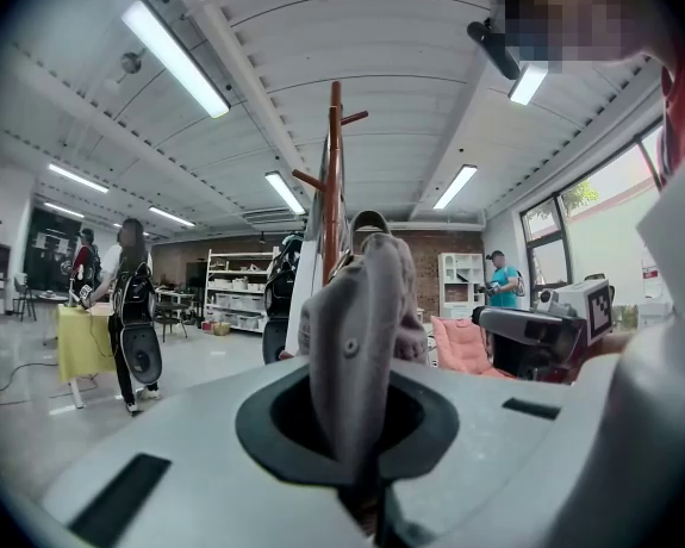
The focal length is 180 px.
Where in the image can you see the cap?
(360, 319)

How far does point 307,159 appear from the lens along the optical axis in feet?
6.958

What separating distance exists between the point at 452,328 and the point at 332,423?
1.692 metres

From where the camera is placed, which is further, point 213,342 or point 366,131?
point 213,342

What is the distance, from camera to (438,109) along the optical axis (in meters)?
1.265

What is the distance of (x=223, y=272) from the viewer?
351.0 centimetres

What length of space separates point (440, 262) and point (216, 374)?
4.295 m

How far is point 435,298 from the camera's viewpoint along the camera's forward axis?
363.6 centimetres

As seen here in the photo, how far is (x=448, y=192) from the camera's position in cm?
225.7

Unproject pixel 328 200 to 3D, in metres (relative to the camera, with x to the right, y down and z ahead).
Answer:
(-0.031, -0.160, 0.373)

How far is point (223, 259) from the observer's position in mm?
3687

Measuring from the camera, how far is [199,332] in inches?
116.34

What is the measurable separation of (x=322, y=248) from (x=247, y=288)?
3592mm

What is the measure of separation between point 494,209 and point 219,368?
543.7 centimetres

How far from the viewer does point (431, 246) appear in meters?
3.736

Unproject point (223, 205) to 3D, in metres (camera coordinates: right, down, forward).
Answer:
(-2.355, -1.336, 3.032)

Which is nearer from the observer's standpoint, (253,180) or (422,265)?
(253,180)

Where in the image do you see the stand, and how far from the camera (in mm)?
(332, 190), 374 mm

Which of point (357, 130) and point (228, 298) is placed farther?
point (228, 298)
